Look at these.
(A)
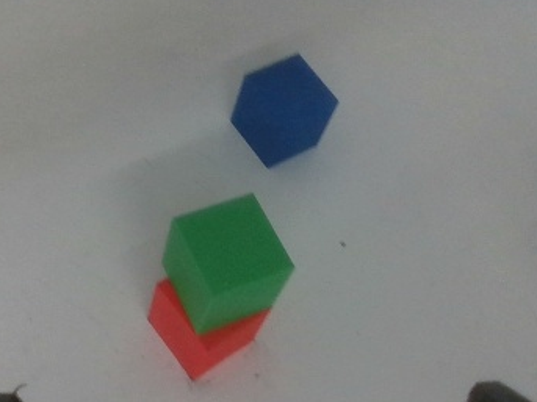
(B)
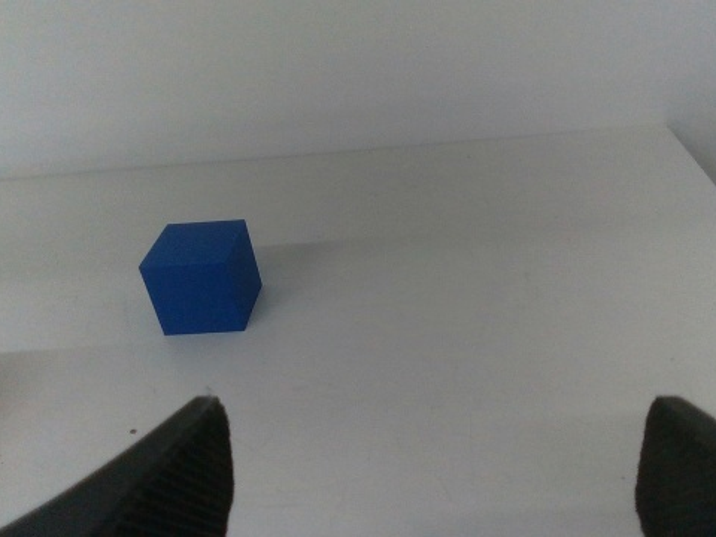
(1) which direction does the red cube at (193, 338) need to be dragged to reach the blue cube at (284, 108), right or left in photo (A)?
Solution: Right
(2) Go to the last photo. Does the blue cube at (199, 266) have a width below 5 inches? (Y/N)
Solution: Y
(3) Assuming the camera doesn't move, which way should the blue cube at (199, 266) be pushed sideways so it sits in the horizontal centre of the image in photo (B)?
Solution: Right
